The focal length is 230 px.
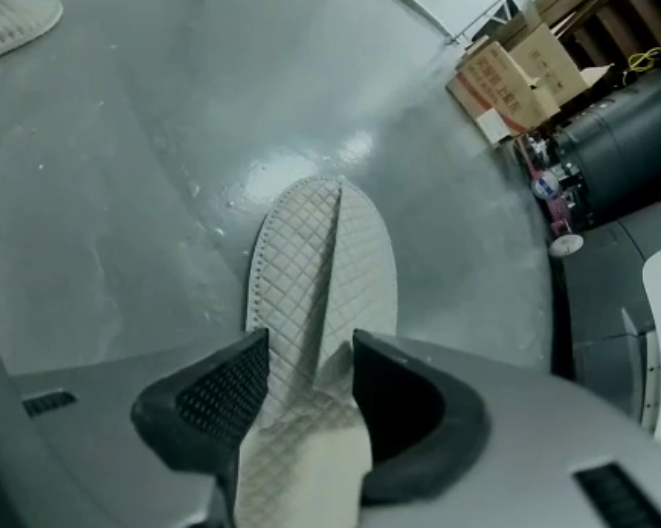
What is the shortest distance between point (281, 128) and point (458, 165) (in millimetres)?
351

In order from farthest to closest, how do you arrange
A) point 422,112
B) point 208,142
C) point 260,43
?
point 422,112 > point 260,43 > point 208,142

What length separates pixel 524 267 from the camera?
0.442 meters

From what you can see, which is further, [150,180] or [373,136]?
[373,136]

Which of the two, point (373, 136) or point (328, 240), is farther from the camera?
point (373, 136)

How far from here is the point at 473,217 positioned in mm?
337

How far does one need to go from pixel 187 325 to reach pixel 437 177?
33.4 cm

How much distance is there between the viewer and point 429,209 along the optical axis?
0.261 metres

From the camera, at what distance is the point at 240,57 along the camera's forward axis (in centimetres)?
16.0

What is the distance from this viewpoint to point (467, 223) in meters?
0.316

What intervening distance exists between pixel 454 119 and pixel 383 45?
10.04 inches

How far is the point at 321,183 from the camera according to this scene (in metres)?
0.133

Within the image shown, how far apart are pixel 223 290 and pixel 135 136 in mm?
114

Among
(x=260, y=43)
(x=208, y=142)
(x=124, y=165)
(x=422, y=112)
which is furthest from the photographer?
(x=422, y=112)

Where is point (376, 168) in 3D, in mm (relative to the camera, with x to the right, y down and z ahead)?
(49, -97, 224)

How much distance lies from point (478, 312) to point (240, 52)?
403 millimetres

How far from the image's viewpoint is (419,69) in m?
0.476

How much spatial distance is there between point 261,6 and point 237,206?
345mm

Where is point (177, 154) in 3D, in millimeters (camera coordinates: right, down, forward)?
(-97, -66, 117)

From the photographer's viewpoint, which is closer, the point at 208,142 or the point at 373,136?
the point at 208,142

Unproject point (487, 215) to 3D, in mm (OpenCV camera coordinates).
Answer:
(292, -78, 380)

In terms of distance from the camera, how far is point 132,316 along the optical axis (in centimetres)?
9.2

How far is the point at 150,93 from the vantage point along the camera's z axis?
4.27 inches
